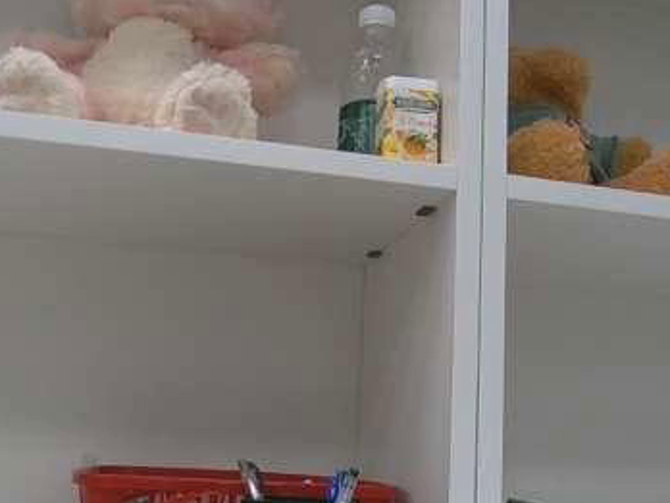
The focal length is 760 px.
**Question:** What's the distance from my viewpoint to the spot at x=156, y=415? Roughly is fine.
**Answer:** 0.69m.

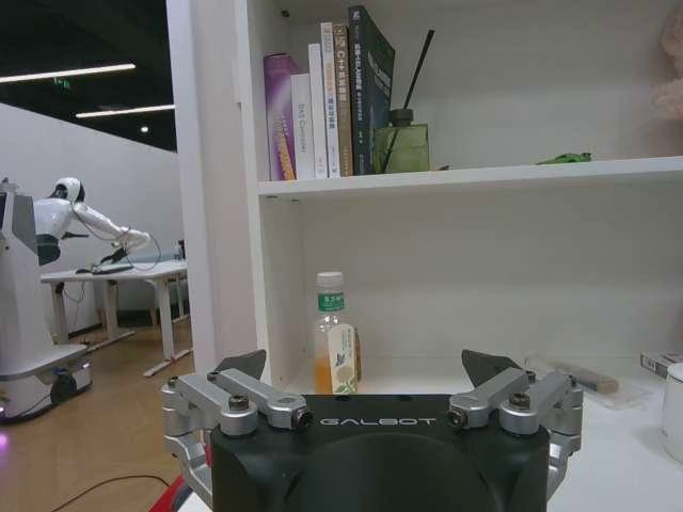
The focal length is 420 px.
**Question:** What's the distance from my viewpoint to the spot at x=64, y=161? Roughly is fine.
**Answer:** 4.02m.

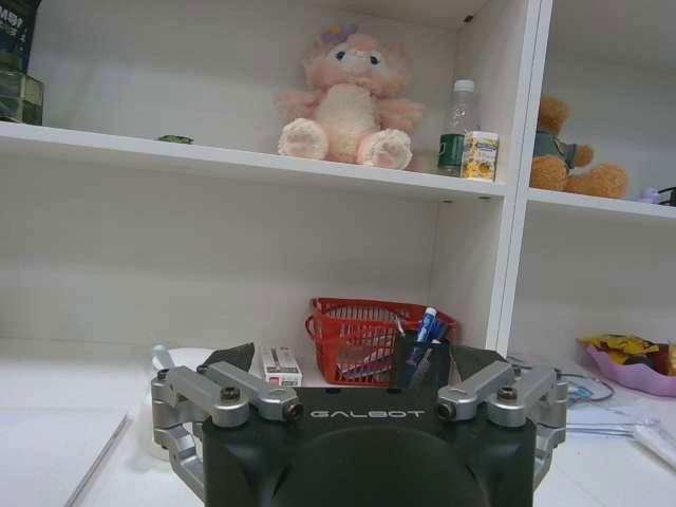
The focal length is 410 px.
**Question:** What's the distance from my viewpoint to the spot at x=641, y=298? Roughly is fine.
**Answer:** 0.95m.

